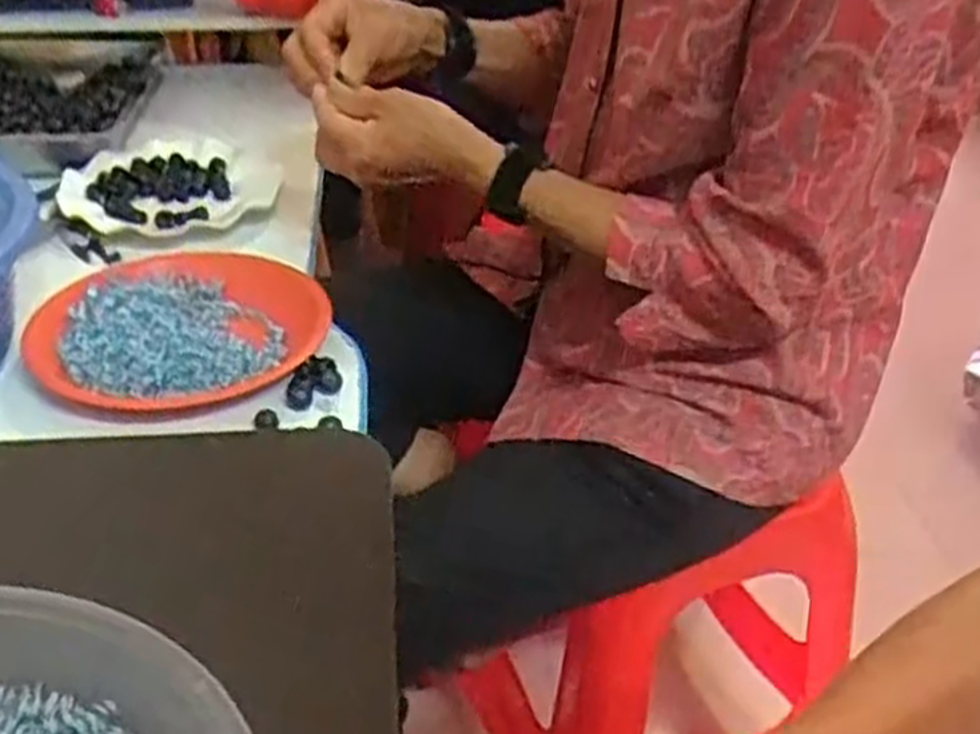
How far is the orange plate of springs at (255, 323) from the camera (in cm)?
70.0
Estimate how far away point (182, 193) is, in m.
0.892
